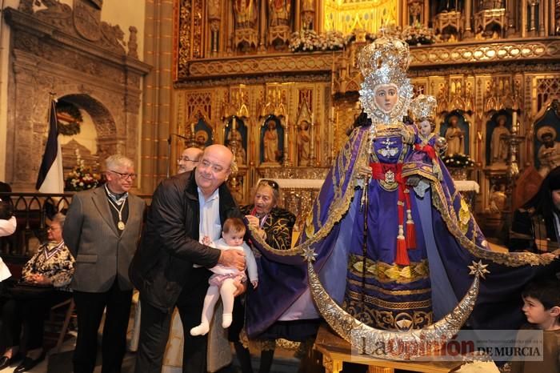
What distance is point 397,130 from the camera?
129 inches

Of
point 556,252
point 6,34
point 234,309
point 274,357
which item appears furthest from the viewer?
point 6,34

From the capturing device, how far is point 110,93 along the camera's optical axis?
35.7ft

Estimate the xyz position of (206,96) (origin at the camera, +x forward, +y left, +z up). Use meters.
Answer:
(12.38, 2.16, 2.65)

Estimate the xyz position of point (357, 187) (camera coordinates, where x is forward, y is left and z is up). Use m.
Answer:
(3.39, -0.62, -0.01)

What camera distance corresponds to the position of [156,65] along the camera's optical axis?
482 inches

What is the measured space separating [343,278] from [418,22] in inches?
391

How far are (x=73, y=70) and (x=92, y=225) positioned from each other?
7551mm

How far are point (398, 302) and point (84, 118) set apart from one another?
10.0m

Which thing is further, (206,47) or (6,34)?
(206,47)

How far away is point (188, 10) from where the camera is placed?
42.5 ft

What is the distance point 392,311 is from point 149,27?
11574 mm

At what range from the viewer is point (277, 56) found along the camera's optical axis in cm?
1165

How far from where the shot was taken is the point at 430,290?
326 centimetres

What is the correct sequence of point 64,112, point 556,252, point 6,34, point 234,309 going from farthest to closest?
point 64,112 > point 6,34 > point 234,309 > point 556,252

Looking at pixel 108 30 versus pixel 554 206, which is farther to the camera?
pixel 108 30

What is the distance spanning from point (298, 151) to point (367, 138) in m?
8.21

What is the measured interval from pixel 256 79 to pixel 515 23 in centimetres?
692

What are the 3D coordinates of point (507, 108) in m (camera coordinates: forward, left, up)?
(10.27, -5.56, 1.90)

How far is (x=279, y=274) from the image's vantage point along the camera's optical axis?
11.5ft

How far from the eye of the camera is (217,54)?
41.5 ft

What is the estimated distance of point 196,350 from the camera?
9.92 feet
